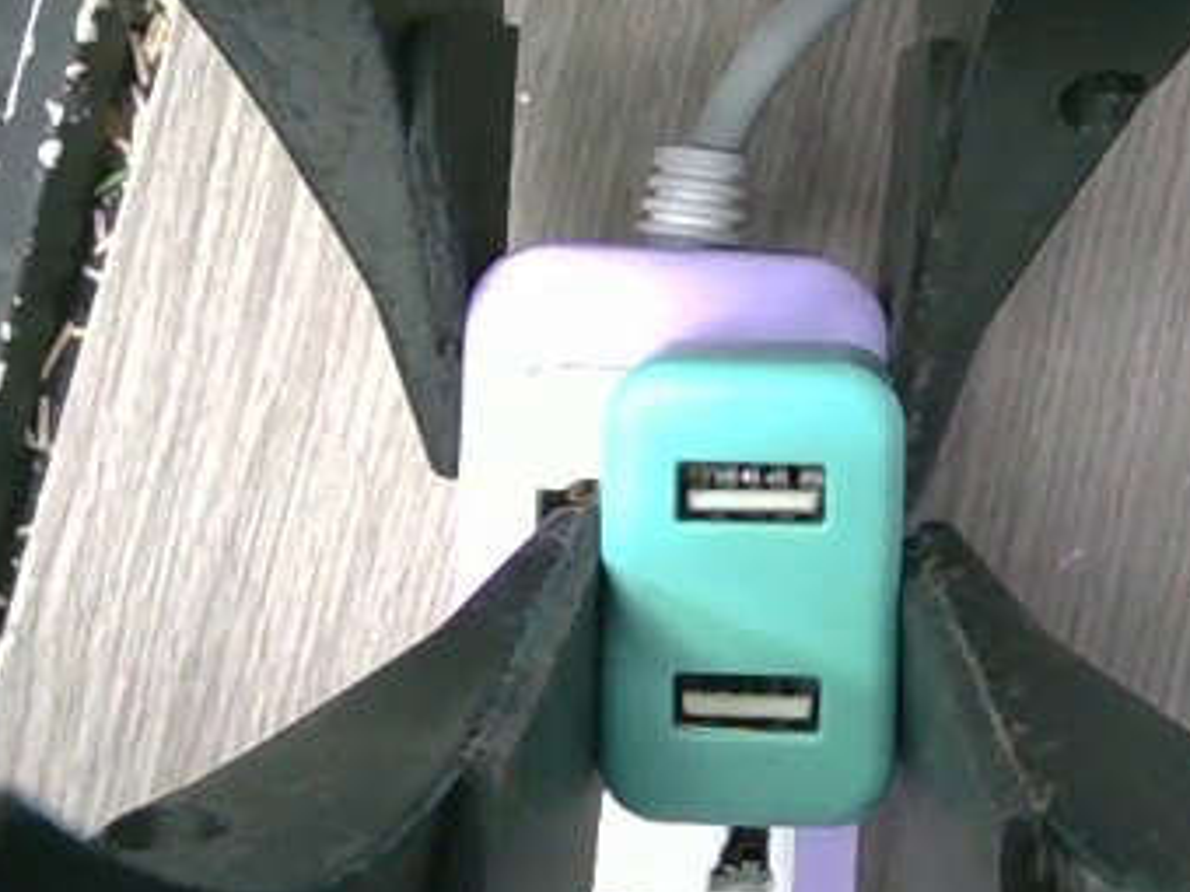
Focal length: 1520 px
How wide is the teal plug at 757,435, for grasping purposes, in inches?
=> 1 inch wide.
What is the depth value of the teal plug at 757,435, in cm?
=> Maybe 13 centimetres.
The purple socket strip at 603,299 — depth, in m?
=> It's about 0.17 metres away.
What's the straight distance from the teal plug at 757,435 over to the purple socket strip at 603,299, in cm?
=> It comes to 5 centimetres.
